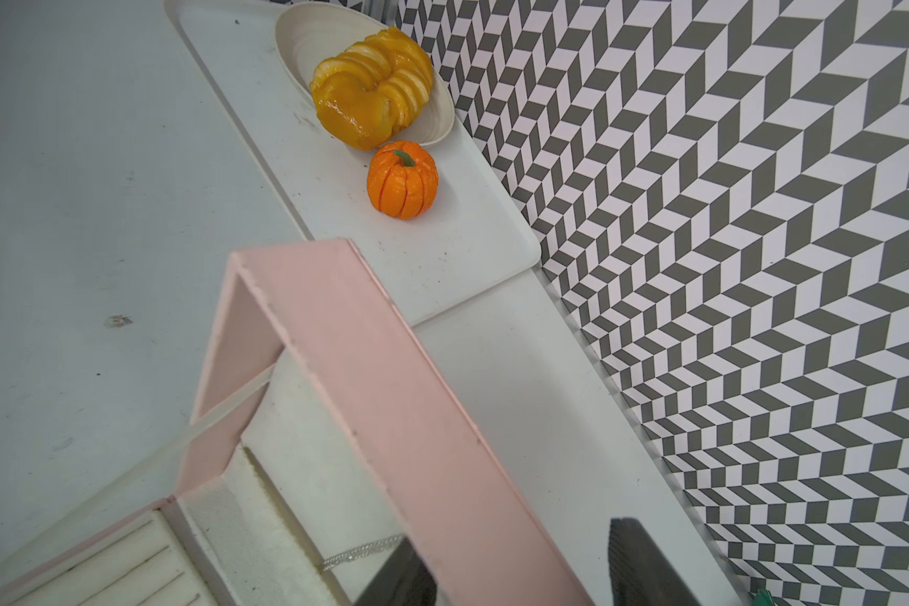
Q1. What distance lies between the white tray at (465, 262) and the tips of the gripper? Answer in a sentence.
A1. The Euclidean distance from the gripper fingertips to the white tray at (465, 262) is 35.9cm.

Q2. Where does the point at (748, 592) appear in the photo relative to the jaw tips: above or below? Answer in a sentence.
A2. In the photo, the point at (748, 592) is below the jaw tips.

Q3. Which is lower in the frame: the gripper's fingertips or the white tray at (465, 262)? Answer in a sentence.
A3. In the frame, the gripper's fingertips appear lower than the white tray at (465, 262).

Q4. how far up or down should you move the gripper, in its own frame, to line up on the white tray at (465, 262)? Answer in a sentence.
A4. For the arm to point straight at the white tray at (465, 262), its up/down shift in the gripper frame is 4.1cm down.

